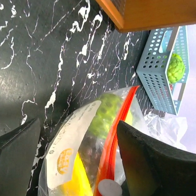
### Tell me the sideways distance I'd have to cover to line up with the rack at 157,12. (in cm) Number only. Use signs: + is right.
+14.1

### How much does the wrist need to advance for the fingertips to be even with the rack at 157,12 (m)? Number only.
0.229

